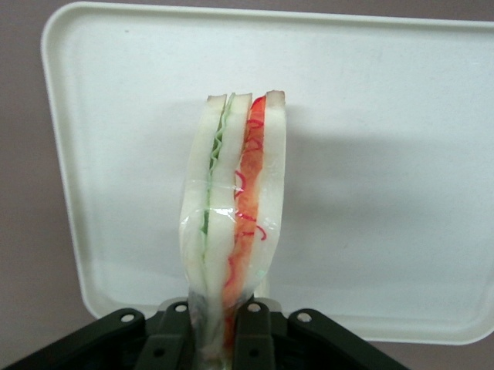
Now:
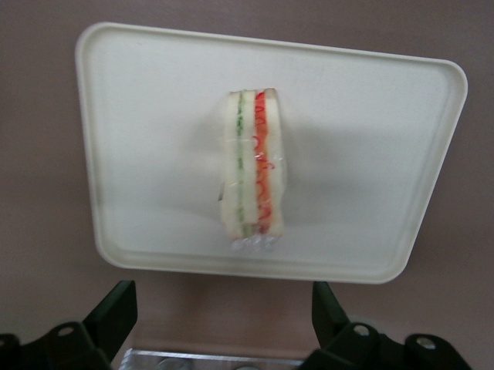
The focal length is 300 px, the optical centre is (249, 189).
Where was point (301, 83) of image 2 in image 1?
[350, 74]
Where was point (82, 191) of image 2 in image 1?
[62, 230]
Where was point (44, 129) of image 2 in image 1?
[8, 152]
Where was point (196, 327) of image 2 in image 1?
out of view
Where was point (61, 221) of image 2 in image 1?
[37, 268]
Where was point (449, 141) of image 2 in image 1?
out of view
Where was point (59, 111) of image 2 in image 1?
[27, 127]
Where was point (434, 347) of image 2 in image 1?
on the gripper
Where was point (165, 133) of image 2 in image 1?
[165, 151]
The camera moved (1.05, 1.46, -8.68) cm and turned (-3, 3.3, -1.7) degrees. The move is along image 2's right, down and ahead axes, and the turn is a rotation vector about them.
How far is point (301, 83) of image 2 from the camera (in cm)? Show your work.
In image 1: (350, 74)
Lens distortion: small
With the camera's turn undone = (350, 74) rotated by (3, -3.3, 1.7) degrees = (337, 61)
Shift in x = 337 - 301 = 36 px
Pixels from centre = 337 - 249 = 88 px
Depth = (focal length * move right - pixels from centre * move ahead) / shift = (300 * 1.05 - 88 * (-8.68)) / 36 = (315 - (-763.84)) / 36 = 1078.84 / 36 = 30.0 cm
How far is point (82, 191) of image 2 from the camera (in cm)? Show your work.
In image 1: (62, 230)
Lens distortion: small
With the camera's turn undone = (62, 230) rotated by (3, -3.3, 1.7) degrees = (37, 209)
Shift in x = 37 - 82 = -45 px
Pixels from centre = 37 - 249 = -212 px
Depth = (focal length * move right - pixels from centre * move ahead) / shift = (300 * 1.05 - (-212) * (-8.68)) / (-45) = (315 - 1840.16) / (-45) = -1525.16 / (-45) = 33.9 cm
